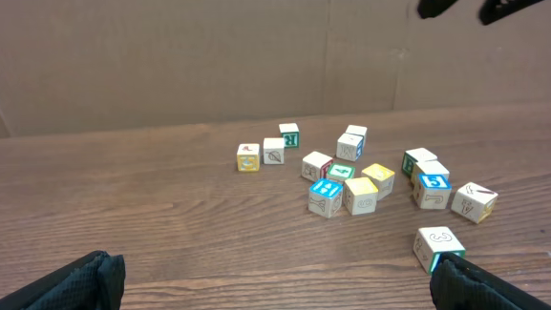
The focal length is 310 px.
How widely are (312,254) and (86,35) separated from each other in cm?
54.8

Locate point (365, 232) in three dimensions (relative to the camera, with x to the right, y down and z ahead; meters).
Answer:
(0.098, 0.085, 0.342)

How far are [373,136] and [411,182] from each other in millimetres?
143

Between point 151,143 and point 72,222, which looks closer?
point 72,222

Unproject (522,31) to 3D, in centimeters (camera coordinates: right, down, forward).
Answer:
(46.7, -23.3, 60.0)

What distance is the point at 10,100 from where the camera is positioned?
1.996ft

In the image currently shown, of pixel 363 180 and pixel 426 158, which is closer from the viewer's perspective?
pixel 363 180

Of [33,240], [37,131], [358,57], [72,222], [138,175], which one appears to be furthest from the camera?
[37,131]

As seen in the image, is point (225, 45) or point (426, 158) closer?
point (426, 158)

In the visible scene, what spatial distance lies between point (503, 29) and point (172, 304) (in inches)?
28.11

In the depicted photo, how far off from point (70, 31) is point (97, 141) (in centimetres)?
20.3

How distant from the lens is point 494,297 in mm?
68

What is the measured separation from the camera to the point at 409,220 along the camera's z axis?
35.8 cm

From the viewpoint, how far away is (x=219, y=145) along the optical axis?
533 millimetres

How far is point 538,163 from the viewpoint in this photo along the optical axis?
17.98 inches

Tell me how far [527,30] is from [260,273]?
26.51 inches

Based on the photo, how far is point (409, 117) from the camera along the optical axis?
61.5 centimetres

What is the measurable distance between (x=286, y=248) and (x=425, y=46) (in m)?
0.49

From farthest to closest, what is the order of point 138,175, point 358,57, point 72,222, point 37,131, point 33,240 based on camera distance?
point 37,131, point 358,57, point 138,175, point 72,222, point 33,240

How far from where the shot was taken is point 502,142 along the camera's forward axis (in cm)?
51.7

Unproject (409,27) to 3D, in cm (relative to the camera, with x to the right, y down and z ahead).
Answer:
(24.4, -23.4, 57.5)

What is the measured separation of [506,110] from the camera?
63.4 centimetres

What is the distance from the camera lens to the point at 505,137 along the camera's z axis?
531 mm
